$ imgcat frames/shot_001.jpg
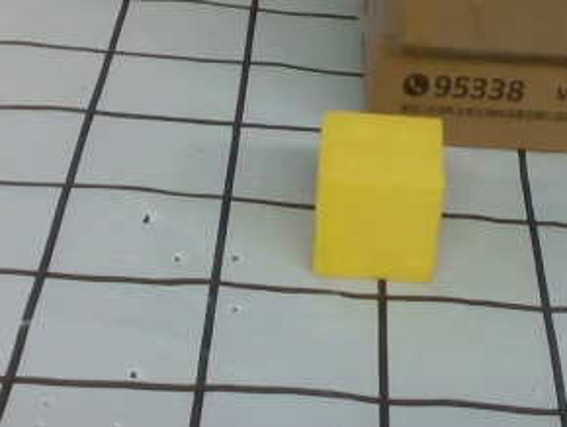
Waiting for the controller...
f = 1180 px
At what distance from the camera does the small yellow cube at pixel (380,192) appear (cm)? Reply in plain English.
Looks like 32.8cm.
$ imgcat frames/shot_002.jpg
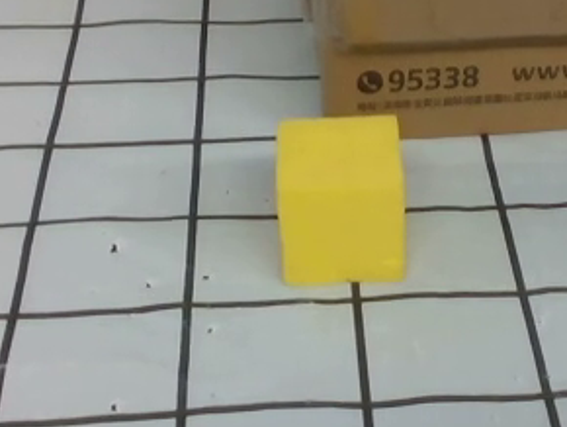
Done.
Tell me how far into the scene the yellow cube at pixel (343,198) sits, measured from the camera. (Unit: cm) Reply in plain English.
Estimated at 32.8cm.
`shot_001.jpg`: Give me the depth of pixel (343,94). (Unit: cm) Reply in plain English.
Pixel (343,94) sits about 42.3cm away.
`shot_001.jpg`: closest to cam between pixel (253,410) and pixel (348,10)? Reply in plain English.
Pixel (253,410) is nearer the lens.
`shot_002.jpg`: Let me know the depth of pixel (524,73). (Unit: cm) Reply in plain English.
Maybe 38.2cm.
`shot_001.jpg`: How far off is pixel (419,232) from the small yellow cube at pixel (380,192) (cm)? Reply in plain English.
Straight line: 1.8cm.
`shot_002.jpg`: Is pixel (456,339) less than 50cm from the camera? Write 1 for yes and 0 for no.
1
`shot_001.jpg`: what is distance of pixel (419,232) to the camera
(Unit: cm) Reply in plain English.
Roughly 33.5cm.
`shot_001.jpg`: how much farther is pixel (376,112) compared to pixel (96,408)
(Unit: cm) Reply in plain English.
8.7cm farther.
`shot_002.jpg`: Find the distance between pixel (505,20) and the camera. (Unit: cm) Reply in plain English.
It's 36.6cm away.
